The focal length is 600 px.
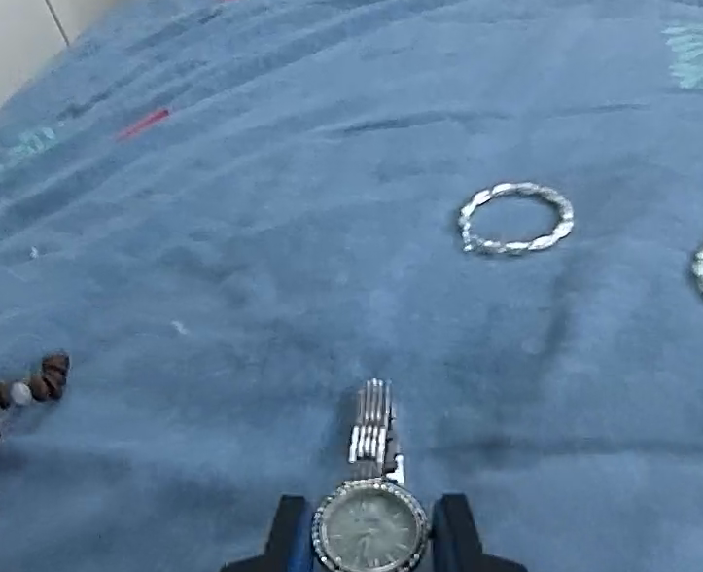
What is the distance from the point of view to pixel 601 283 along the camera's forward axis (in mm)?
171

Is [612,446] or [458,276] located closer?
[612,446]

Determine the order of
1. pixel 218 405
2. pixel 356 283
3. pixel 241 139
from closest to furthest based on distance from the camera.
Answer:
pixel 218 405
pixel 356 283
pixel 241 139

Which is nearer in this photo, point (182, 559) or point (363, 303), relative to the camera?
point (182, 559)

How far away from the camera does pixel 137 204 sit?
30.0cm

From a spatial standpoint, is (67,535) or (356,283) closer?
(67,535)

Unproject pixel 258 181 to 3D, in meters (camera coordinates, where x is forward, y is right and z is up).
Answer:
(0.273, -0.043, 0.049)

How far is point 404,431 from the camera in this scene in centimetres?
15.6

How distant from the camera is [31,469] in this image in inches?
7.24

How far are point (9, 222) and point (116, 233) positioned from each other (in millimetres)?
134

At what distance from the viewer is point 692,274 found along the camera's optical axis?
0.539 feet

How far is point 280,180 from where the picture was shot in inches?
10.51

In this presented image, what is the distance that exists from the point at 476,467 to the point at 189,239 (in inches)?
6.54

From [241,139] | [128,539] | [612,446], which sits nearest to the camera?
[612,446]

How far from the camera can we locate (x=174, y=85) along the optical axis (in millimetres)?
435

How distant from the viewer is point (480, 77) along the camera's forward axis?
294 mm

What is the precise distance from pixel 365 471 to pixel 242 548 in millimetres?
41

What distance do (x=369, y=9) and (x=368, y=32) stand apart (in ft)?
0.181

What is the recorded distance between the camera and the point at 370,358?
0.579 ft

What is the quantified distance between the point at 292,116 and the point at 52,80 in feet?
1.767

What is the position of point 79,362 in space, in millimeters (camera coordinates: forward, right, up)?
(217, -107, -28)

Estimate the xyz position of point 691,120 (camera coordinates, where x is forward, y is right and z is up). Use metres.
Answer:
(0.225, 0.147, 0.077)
